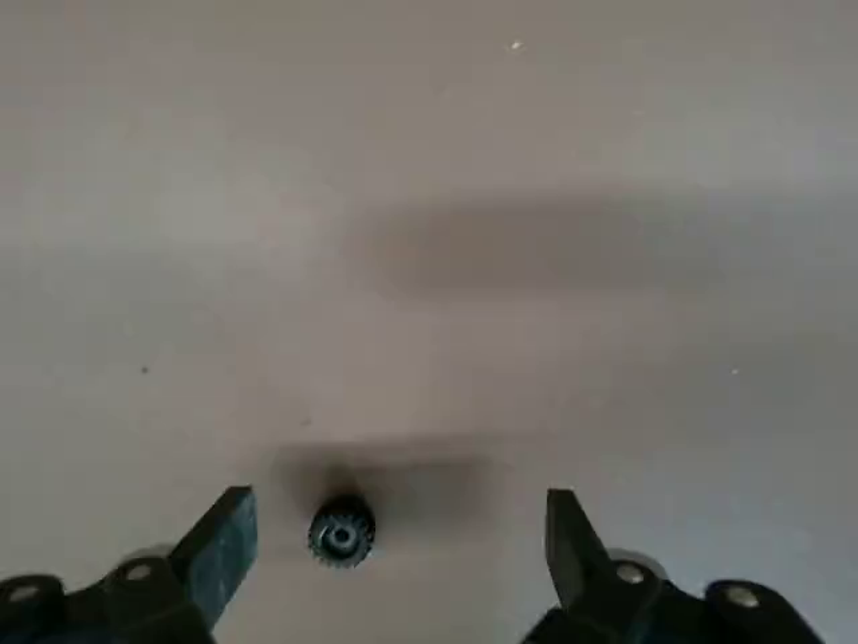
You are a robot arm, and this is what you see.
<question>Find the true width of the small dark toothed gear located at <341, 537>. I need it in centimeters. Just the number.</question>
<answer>2.2</answer>
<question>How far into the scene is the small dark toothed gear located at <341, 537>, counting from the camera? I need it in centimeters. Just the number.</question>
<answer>17.6</answer>
